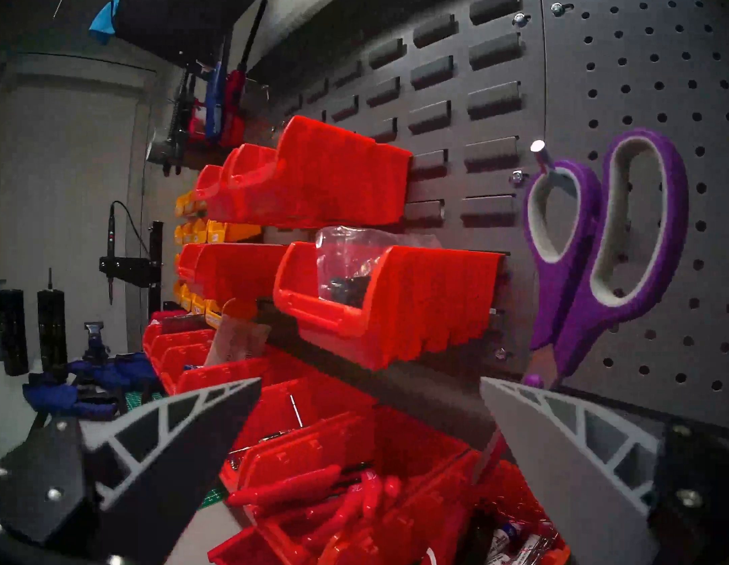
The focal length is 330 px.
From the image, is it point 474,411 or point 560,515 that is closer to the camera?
point 560,515

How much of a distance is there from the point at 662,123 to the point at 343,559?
1.138 feet

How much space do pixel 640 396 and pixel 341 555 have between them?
0.22 m

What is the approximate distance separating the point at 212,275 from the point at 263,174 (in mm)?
211

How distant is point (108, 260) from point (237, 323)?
47.7 centimetres

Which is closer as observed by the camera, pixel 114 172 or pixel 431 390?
pixel 431 390

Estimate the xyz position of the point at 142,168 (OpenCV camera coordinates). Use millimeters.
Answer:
(-1524, -791, 2098)

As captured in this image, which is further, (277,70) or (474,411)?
(277,70)

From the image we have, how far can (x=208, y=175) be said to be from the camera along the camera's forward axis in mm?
408

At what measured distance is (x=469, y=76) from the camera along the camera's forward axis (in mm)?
300

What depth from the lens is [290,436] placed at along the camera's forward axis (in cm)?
27.2

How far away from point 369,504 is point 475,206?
253 mm

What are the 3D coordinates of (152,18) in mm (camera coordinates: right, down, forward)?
(-539, -672, 684)

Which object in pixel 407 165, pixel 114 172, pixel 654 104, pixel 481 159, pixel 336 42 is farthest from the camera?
pixel 114 172

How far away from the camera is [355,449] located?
0.29m

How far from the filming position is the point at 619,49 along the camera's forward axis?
200mm

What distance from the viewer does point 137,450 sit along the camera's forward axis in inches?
2.58

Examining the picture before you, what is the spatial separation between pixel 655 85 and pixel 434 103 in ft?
0.67

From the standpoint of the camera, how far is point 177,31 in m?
0.76

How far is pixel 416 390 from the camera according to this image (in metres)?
0.35

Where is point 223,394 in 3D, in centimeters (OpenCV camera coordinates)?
(-4.1, 3.2, 9.0)

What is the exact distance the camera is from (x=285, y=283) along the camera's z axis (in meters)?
0.24

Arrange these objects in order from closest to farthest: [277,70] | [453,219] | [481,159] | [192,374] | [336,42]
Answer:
1. [481,159]
2. [453,219]
3. [192,374]
4. [336,42]
5. [277,70]
